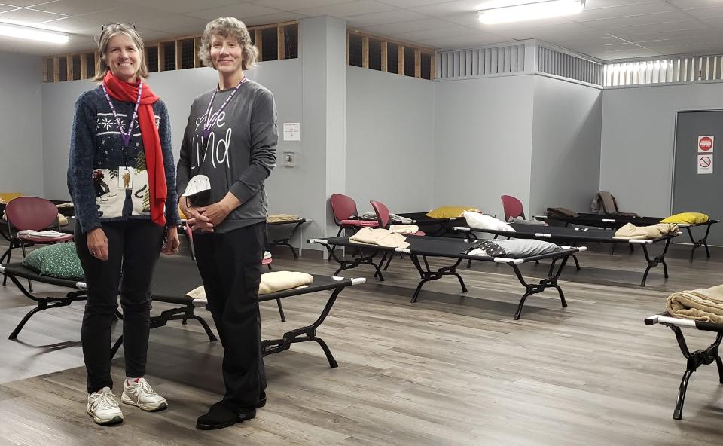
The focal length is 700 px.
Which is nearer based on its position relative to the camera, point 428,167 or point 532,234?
point 532,234

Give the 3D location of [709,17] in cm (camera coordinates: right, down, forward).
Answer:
(390, -230, 782)

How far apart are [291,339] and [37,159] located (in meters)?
9.68

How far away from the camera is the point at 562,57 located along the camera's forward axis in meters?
10.0

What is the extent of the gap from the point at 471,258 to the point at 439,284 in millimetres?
1141

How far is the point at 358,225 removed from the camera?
802 cm

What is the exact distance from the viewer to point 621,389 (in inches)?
135

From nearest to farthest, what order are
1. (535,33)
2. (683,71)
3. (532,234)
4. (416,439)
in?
(416,439) < (532,234) < (535,33) < (683,71)

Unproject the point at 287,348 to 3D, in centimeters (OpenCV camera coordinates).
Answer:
(-39, 65, 362)

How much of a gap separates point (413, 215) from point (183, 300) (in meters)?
6.31

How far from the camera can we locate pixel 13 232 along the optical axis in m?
6.78

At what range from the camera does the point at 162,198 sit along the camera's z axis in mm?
2838

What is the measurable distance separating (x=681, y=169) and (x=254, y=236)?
9447 mm

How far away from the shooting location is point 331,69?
815 cm

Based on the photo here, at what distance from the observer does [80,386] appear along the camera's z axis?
3379 millimetres

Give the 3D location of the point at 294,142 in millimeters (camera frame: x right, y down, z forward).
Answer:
(-819, -984, 8461)

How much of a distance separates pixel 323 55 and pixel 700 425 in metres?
6.15

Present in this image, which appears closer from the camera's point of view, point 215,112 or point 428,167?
point 215,112

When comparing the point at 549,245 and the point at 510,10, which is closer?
the point at 549,245

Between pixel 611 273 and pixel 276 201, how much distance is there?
13.2 ft

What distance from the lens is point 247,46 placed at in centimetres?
281

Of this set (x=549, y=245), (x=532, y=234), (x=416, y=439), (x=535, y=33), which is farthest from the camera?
(x=535, y=33)

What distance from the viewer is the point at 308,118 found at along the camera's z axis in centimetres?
830
